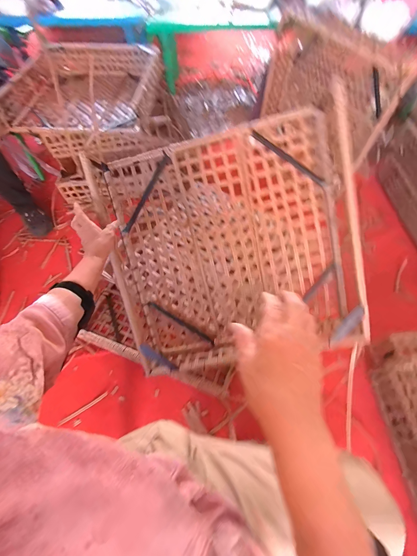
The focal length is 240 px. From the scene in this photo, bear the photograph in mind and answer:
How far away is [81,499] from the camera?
7.91 inches

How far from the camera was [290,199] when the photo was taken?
0.727 metres

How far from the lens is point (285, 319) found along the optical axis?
27.2 cm

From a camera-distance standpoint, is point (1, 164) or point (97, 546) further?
point (1, 164)

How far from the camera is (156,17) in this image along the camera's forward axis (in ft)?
4.559

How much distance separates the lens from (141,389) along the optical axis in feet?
2.965

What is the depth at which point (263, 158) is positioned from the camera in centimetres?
70.0

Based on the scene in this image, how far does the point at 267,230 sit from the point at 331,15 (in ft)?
3.569

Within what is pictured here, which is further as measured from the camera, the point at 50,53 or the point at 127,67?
the point at 127,67

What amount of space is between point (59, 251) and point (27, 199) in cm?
26.4

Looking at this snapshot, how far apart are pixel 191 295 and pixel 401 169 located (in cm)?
135.2

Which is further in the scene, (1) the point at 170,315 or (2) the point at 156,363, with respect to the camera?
(1) the point at 170,315

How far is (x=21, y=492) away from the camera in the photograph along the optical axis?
175 mm

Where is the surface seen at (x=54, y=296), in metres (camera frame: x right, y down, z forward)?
(-0.273, 0.032, 0.434)

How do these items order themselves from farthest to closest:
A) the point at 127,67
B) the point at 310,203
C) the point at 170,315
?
the point at 127,67
the point at 170,315
the point at 310,203

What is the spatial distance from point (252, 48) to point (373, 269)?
225.2 cm

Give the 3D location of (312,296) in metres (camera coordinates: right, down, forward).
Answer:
(0.337, 0.061, 0.793)

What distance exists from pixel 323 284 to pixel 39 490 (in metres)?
0.778

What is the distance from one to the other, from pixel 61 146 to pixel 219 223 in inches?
38.53

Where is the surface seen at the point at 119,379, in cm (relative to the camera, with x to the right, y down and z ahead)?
(-33.4, 38.3, 92.2)

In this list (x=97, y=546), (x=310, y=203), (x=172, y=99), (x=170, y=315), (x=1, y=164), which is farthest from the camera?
(x=172, y=99)

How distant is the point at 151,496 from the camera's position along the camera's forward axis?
0.795 ft

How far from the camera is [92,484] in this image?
0.221 meters
